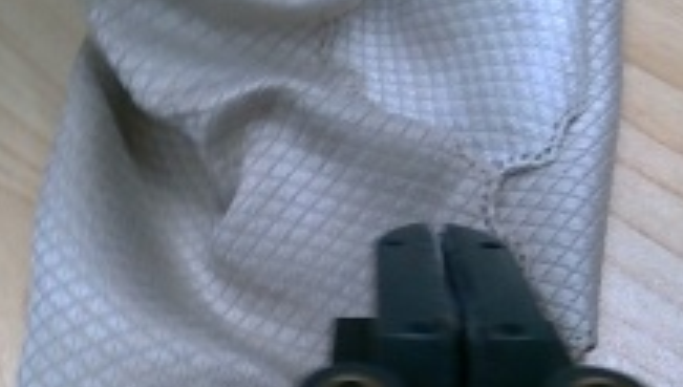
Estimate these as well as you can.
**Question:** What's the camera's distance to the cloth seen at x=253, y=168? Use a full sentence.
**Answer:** From the lens, the cloth seen at x=253, y=168 is about 10.9 cm away.

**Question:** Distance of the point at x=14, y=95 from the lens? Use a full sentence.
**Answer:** Seen from the camera, the point at x=14, y=95 lies at a depth of 15.0 cm.

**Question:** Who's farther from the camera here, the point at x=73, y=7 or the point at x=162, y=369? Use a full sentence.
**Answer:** Of the point at x=73, y=7 and the point at x=162, y=369, the more remote from the camera is the point at x=73, y=7.

